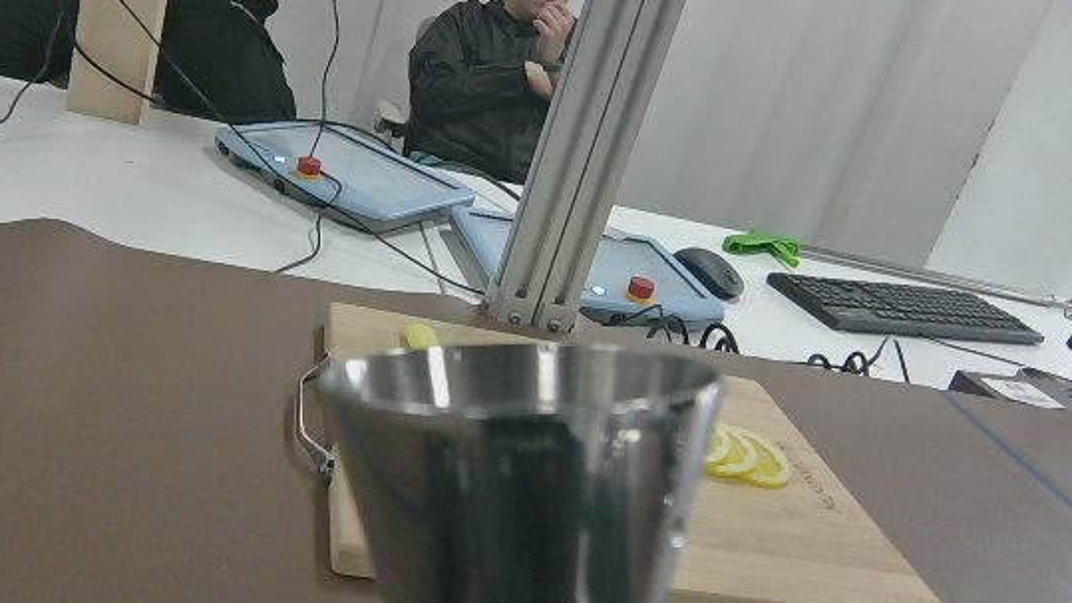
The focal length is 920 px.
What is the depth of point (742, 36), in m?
2.750
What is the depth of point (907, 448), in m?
0.695
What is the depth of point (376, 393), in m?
0.156
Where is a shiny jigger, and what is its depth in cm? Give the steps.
Location: (526, 476)
Edge pixels: (360, 512), (687, 512)
Size in pixels = 687 − 360 = 327 px
Actual size ≈ 4.6 cm
Distance = focal length × actual size ÷ size in pixels = 920 × 4.6 ÷ 327 = 12.9 cm
